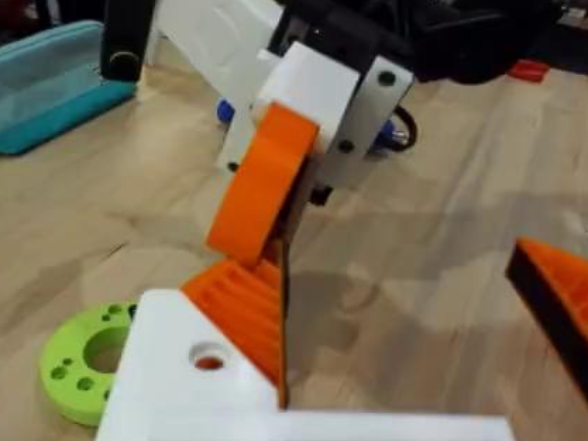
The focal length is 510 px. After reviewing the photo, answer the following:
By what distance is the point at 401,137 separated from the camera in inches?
25.02

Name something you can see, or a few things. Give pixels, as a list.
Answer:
- white holder block (193, 382)
- green ring disc (85, 368)

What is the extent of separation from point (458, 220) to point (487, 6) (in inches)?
9.72

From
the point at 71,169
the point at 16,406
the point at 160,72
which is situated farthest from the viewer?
the point at 160,72

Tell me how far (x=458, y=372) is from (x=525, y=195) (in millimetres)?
269

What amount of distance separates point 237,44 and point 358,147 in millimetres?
84

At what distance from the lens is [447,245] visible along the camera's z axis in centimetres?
47.5

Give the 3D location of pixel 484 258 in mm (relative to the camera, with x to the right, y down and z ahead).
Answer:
(169, 34, 464)

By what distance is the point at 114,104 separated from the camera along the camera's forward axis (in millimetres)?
658

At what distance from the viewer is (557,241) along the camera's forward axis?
0.492 meters

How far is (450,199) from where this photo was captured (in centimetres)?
53.6

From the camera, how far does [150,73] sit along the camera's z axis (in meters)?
0.750

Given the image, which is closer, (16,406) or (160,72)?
(16,406)

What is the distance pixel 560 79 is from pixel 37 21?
2.609 m

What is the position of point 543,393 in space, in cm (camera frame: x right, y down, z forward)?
(16.9, 11.8, 35.2)

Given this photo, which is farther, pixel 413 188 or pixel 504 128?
pixel 504 128

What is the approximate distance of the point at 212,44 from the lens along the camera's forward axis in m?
0.277

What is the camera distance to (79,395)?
0.981ft
